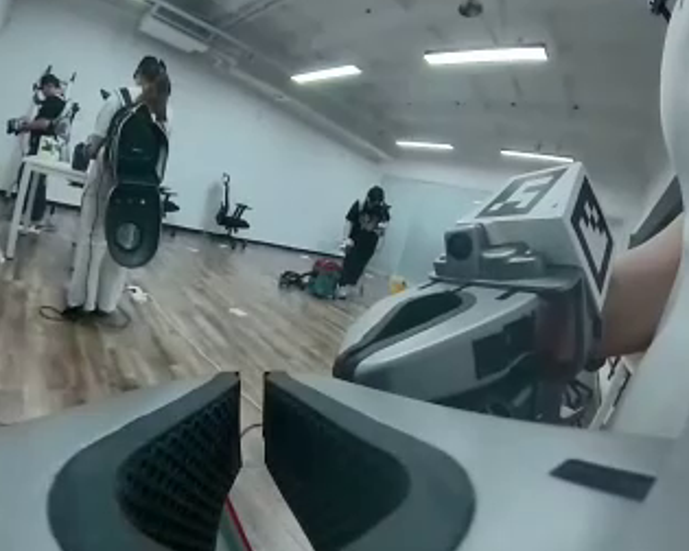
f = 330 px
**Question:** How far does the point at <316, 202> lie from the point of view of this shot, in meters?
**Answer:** Approx. 6.40 m

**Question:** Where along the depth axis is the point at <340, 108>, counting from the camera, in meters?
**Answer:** Approx. 5.83 m

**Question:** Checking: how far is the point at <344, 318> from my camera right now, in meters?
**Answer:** Approx. 3.55 m

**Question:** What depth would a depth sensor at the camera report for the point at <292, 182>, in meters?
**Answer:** Approx. 5.89 m

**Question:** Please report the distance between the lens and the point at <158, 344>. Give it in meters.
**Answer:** Approx. 1.66 m

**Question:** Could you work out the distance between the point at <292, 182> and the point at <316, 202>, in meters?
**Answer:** Approx. 0.70 m

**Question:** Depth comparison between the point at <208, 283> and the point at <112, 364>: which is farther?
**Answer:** The point at <208, 283>

